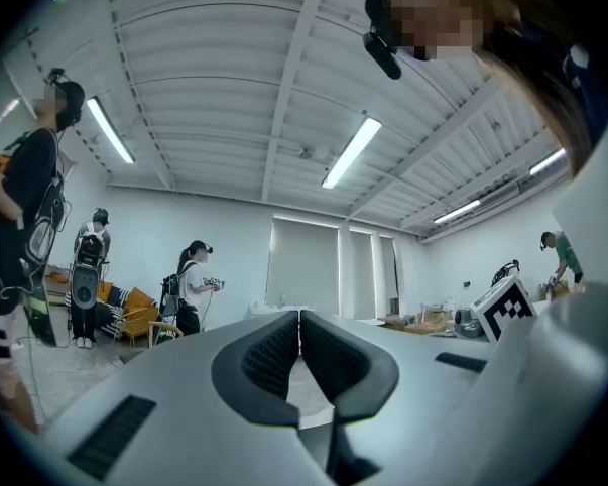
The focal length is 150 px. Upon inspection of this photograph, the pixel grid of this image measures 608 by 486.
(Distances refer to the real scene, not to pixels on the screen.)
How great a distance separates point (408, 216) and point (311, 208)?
9.990 feet

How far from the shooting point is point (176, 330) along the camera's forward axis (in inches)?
40.25

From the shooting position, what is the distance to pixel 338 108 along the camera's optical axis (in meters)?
1.494

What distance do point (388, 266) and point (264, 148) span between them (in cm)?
440.3

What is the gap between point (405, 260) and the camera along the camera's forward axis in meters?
4.340

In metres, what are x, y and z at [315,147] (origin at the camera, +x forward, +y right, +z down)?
(1.784, 0.150, -1.246)

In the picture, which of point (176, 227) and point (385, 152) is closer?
point (385, 152)

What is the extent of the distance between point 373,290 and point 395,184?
278.0 cm

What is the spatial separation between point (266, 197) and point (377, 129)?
2.395 metres

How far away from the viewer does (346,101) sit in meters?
1.393

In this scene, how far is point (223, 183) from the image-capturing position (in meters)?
2.912

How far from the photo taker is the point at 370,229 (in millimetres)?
4255

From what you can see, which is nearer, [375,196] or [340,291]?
[375,196]

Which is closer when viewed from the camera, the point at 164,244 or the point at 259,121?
the point at 259,121

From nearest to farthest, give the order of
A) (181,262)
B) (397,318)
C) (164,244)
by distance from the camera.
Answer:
(181,262)
(164,244)
(397,318)

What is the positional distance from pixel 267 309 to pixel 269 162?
8.027 feet

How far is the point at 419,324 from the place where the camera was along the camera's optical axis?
2.469 m

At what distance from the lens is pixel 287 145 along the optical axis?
2.037 meters

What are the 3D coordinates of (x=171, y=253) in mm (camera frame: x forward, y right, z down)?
(2494, -2667, 236)

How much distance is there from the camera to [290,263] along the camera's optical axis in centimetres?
332.4

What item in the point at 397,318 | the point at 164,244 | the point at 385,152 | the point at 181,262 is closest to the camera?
the point at 181,262

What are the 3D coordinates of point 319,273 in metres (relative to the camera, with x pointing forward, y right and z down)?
(3.486, 0.351, 0.715)

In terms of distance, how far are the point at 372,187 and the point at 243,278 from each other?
128.87 inches
